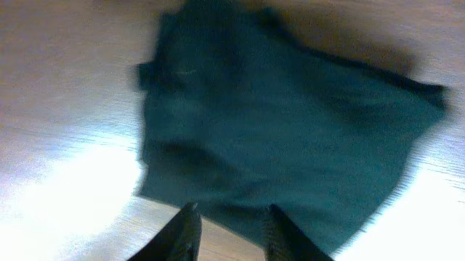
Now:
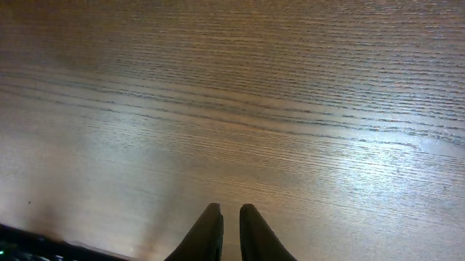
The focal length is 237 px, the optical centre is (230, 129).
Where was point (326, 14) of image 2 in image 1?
out of view
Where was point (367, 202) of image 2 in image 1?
out of view
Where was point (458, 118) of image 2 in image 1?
out of view
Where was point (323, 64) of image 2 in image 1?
out of view
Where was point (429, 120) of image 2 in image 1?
out of view
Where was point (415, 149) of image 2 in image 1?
out of view
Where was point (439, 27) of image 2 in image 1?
out of view
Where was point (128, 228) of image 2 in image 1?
out of view
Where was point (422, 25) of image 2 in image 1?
out of view
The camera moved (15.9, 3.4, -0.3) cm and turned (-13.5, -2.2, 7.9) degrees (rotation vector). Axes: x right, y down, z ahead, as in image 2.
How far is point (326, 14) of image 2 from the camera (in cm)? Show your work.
Match in image 1: out of view, so can't triangulate
Estimated depth ~ 13.5 cm
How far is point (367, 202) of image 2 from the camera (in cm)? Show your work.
Match in image 1: out of view, so can't triangulate
Estimated depth ~ 20.4 cm
